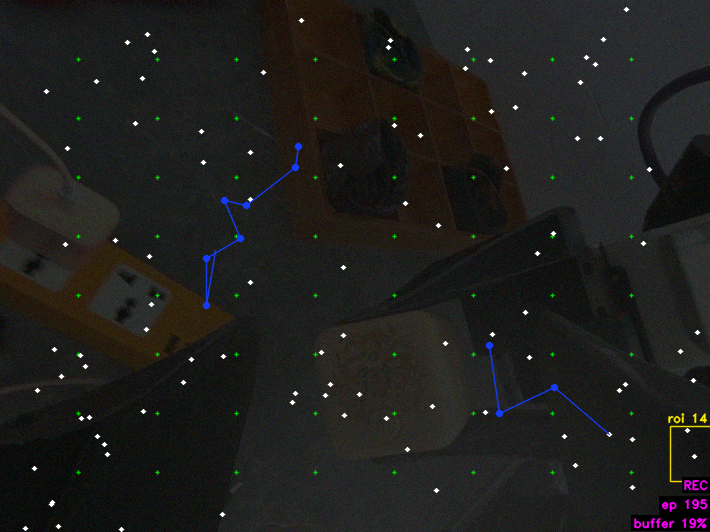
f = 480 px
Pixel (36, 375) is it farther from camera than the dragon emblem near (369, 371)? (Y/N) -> Y
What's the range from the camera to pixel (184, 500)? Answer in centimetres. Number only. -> 10.1
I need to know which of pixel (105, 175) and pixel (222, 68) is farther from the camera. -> pixel (222, 68)
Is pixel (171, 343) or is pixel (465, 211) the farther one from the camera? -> pixel (465, 211)
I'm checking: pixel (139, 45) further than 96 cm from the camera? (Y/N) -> N
